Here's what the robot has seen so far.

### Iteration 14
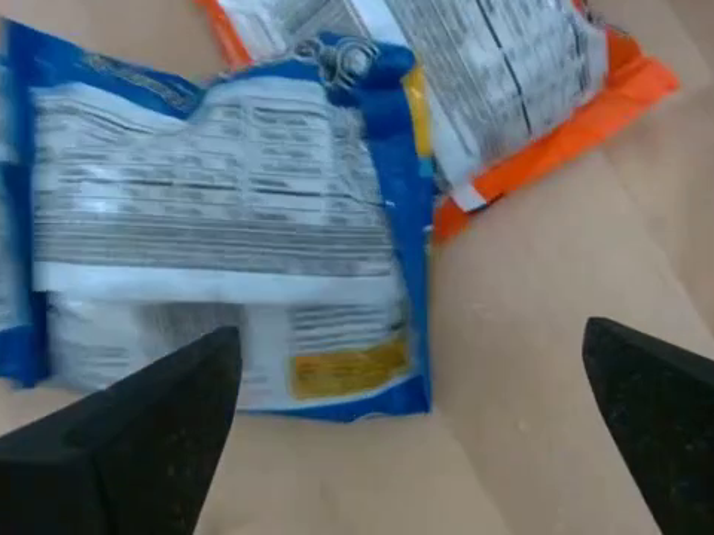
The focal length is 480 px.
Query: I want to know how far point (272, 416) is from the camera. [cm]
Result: Around 18.0 cm.
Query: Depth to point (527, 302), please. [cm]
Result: Around 17.3 cm.
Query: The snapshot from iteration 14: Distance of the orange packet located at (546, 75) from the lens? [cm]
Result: Estimated at 15.7 cm.

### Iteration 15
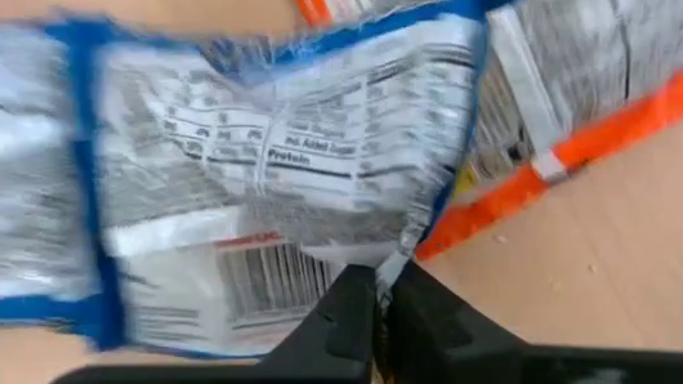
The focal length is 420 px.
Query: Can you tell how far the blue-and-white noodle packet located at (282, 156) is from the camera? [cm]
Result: 11.2 cm or so.
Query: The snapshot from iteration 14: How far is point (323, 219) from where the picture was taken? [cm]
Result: It's about 14.4 cm away.
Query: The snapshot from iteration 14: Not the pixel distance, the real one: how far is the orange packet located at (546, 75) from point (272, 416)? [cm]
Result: Somewhere around 15.3 cm.
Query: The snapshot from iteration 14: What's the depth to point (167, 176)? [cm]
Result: I'd estimate 14.3 cm.
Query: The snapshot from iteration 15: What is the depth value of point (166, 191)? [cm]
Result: 12.9 cm.
